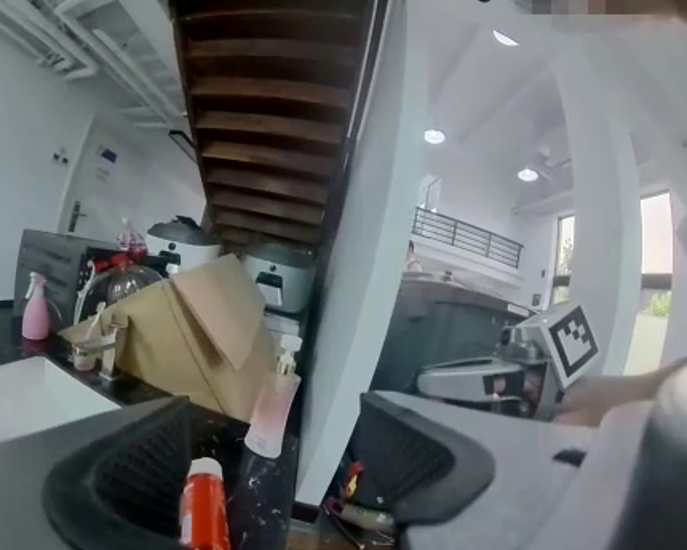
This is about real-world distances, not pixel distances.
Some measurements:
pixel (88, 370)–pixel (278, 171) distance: 204.2 cm
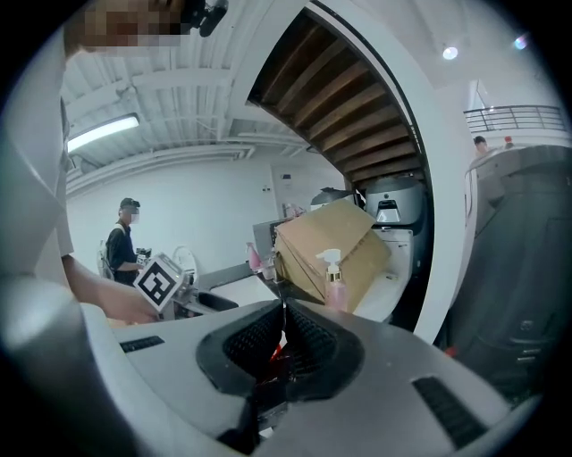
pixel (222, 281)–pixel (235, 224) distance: 192.2 cm
